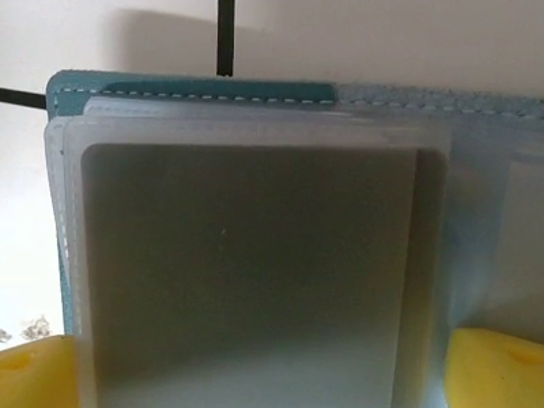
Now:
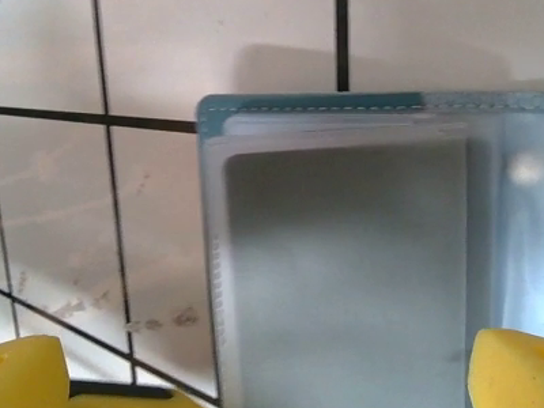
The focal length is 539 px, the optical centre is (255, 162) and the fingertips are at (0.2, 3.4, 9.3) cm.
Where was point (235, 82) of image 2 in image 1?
[101, 54]
